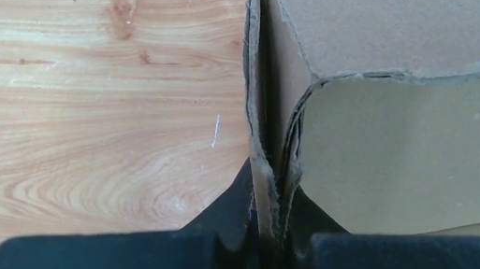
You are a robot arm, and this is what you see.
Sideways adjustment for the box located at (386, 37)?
The lateral move that lines the hand up with the box is 1.0 in to the right.
